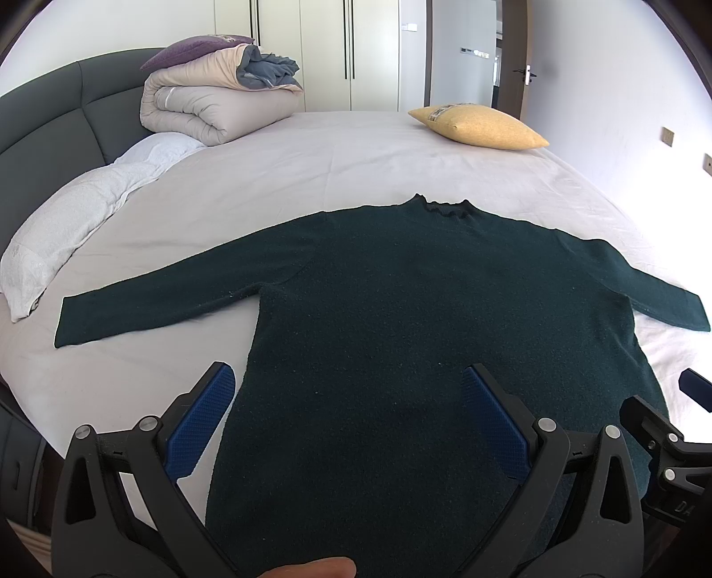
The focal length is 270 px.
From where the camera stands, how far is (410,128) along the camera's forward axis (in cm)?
111.5

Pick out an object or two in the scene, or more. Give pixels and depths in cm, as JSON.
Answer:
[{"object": "bed", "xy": [311, 169], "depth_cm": 70.5}, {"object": "dark green sweater", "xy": [423, 320], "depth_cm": 29.4}]

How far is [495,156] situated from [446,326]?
0.875 meters

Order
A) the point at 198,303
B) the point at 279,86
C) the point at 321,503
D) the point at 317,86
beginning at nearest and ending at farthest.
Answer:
the point at 321,503 < the point at 198,303 < the point at 279,86 < the point at 317,86

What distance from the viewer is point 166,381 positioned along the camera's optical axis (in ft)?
0.828

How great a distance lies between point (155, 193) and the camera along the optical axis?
701mm

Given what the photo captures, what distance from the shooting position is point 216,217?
53.7cm

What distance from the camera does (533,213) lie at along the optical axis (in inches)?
20.35

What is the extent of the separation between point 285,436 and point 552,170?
1.209 metres

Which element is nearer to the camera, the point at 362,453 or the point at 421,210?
the point at 362,453

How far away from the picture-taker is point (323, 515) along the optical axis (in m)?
0.150

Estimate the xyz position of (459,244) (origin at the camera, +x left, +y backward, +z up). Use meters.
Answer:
(-0.174, -0.398, 0.067)

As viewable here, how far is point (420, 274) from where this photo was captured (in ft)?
1.144

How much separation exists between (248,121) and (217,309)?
103.6cm

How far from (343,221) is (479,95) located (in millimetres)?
3797

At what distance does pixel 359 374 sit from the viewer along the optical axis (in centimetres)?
24.9

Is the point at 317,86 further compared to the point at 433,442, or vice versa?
the point at 317,86

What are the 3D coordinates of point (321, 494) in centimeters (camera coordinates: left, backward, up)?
(2.0, -16.5, -15.9)
